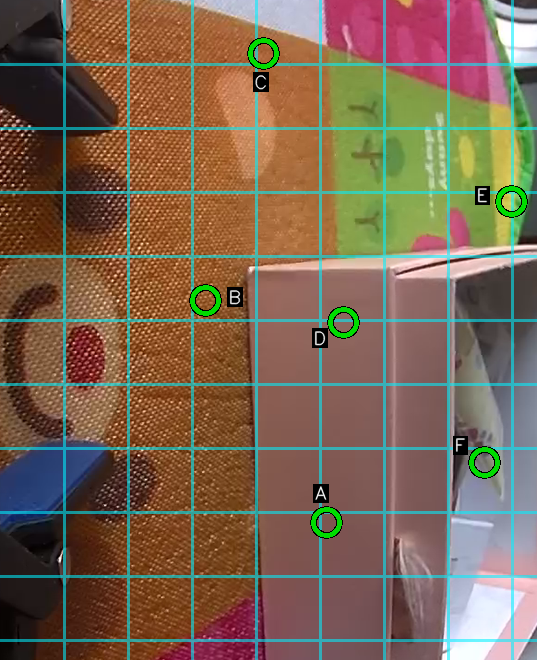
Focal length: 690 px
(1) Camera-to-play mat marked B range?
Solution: 8.1 inches
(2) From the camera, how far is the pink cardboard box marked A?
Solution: 8.4 inches
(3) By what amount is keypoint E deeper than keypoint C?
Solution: 8.6 inches
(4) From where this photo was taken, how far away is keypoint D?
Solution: 7.9 inches
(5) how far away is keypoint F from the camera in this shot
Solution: 11.7 inches
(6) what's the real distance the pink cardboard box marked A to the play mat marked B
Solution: 3.1 inches
